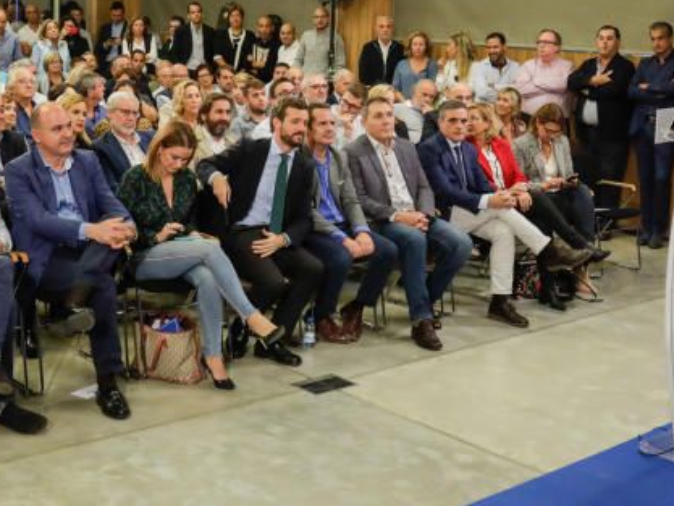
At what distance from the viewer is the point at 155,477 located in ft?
13.4

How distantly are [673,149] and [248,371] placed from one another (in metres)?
5.06

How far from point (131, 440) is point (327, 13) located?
7.90 metres

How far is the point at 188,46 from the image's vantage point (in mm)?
12371

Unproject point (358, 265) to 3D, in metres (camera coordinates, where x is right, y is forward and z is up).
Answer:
(0.13, 6.95, -0.08)

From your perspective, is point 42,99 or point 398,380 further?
point 42,99

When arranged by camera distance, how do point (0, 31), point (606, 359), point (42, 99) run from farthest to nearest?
point (0, 31) > point (42, 99) > point (606, 359)

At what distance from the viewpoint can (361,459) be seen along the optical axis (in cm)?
432

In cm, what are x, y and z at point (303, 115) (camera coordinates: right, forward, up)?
(-17, 549, 71)

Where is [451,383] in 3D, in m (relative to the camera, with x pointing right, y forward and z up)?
(0.55, 5.26, -0.62)

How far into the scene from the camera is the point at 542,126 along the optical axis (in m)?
6.98

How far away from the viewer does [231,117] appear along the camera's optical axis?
670 centimetres

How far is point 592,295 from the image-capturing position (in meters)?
6.99

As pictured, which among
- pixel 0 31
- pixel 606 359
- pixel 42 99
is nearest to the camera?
pixel 606 359

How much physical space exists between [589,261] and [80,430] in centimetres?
351

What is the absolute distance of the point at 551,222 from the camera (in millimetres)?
6710

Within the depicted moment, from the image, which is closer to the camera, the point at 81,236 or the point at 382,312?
the point at 81,236

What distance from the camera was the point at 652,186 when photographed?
9.00 m

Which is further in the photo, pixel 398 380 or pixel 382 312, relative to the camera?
pixel 382 312

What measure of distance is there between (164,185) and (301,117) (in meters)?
0.81

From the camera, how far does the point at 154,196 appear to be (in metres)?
5.15

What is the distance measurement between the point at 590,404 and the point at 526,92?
16.9 feet

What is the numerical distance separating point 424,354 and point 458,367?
0.26 m
